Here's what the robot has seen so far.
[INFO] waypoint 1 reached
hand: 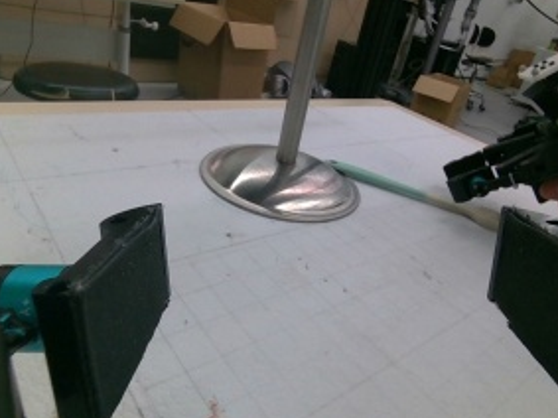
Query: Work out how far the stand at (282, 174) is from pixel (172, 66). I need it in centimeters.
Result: 244.5
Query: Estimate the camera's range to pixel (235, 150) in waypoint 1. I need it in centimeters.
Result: 41.3
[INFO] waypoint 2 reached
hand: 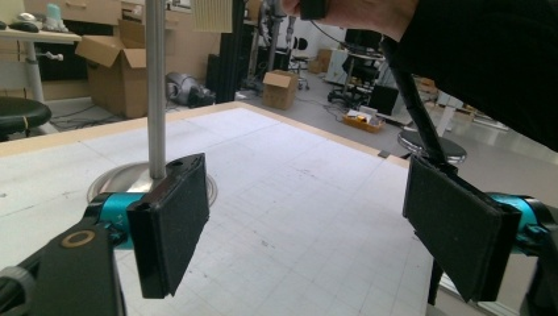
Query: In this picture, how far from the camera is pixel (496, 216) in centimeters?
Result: 6.2
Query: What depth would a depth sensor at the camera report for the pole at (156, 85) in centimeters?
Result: 30.0
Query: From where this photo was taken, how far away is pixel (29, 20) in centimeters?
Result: 126.6
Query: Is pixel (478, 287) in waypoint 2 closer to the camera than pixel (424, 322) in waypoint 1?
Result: Yes
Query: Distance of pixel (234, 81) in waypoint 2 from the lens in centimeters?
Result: 149.2
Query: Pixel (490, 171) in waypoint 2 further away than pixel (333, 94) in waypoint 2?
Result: No
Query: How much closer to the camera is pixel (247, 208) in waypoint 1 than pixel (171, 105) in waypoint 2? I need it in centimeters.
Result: 207.7
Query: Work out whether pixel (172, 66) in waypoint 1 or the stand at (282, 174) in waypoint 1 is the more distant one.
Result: pixel (172, 66) in waypoint 1
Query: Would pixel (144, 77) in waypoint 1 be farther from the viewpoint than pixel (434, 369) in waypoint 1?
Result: Yes
